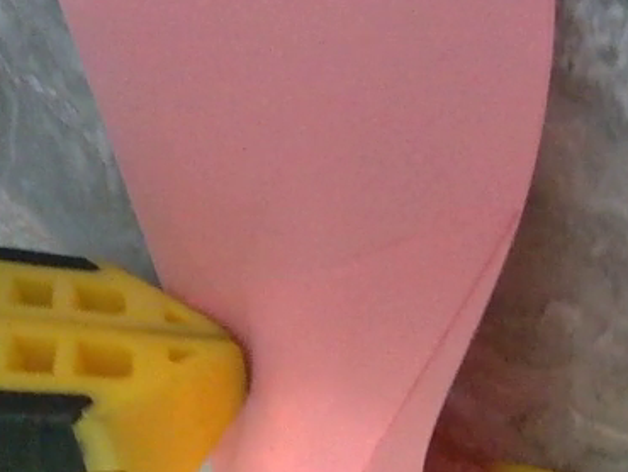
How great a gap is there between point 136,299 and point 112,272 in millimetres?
10

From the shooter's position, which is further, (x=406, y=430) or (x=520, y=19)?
(x=406, y=430)

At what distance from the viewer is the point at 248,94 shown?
0.119 meters

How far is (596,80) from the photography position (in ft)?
0.261

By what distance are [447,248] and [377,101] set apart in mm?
25

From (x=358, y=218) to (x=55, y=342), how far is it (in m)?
0.058

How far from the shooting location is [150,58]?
0.442 ft

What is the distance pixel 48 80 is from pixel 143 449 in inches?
3.90

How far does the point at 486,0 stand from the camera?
3.40 inches

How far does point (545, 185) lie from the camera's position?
0.087 meters

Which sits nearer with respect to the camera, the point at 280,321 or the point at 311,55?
the point at 311,55

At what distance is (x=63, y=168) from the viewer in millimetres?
170

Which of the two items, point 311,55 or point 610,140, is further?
point 311,55

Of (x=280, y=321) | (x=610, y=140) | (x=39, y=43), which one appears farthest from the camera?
(x=39, y=43)

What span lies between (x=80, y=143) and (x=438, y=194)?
0.326ft

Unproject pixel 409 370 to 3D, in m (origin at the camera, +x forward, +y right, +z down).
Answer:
(0.109, 0.016, 0.022)

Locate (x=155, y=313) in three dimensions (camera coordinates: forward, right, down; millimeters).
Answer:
(132, -32, 16)

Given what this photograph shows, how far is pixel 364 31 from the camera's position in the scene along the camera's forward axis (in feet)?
0.327

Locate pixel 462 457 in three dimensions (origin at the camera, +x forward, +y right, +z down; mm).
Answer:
(106, 24, 36)

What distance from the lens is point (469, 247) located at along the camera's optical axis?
0.097 meters

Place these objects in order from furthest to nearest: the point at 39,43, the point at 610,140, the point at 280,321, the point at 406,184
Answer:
the point at 39,43, the point at 280,321, the point at 406,184, the point at 610,140

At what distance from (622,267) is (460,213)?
0.023 meters

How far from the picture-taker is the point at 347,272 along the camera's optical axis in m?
0.113
